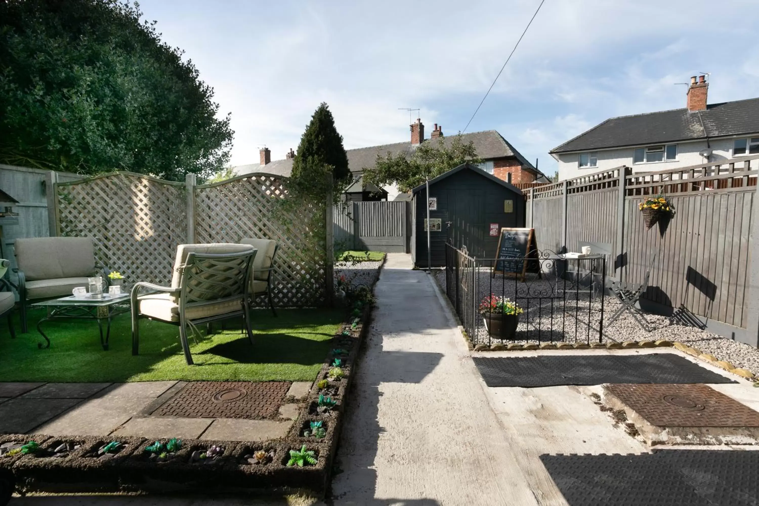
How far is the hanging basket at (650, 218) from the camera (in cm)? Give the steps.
Edges: (647, 207), (647, 230)
True size ≈ 30.5 cm
Apparent size = 230 − 207 = 23 px
Focal length ≈ 410 px
Depth = focal length × true size / apparent size = 410 × 30.5 / 23 = 543.7 cm
